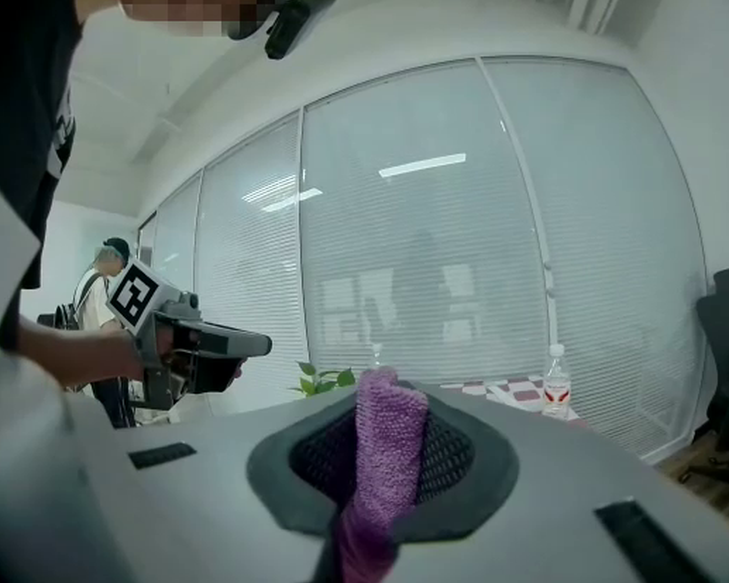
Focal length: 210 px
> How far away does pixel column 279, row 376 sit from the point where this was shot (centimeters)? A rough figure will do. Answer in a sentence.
Measured from the camera, pixel column 279, row 376 is 113 centimeters away.
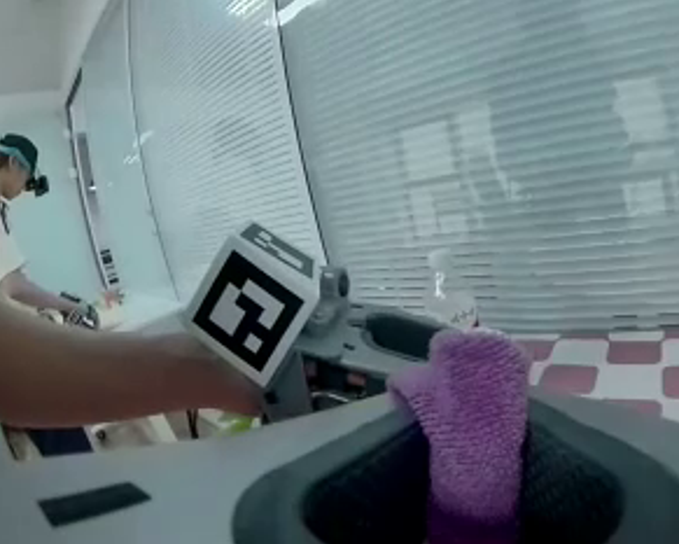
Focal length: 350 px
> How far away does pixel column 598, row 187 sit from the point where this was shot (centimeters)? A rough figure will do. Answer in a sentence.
Measured from the camera, pixel column 598, row 187 is 44 centimeters away.
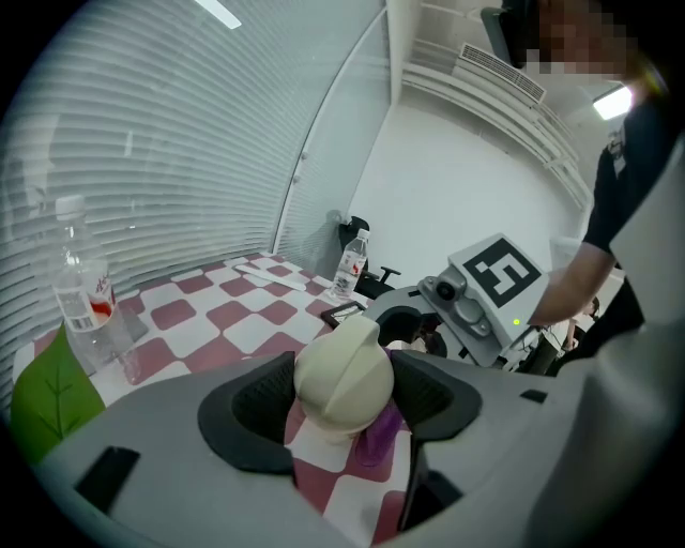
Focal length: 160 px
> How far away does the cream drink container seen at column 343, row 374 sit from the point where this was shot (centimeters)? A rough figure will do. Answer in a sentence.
Measured from the camera, the cream drink container seen at column 343, row 374 is 6 centimeters away.
